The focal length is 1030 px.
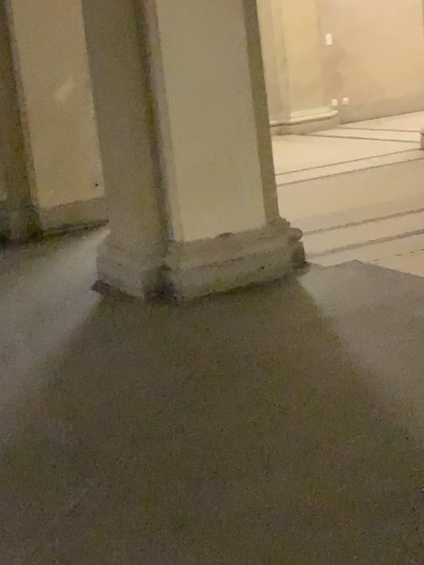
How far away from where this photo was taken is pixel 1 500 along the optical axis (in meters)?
3.39

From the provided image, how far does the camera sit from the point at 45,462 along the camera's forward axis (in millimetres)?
3667

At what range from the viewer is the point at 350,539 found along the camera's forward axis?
116 inches

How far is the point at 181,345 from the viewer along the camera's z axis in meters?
4.80

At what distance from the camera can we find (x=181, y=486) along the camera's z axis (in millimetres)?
3381

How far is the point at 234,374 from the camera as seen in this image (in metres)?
4.36

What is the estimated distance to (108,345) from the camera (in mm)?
4908

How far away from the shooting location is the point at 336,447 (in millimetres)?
3562
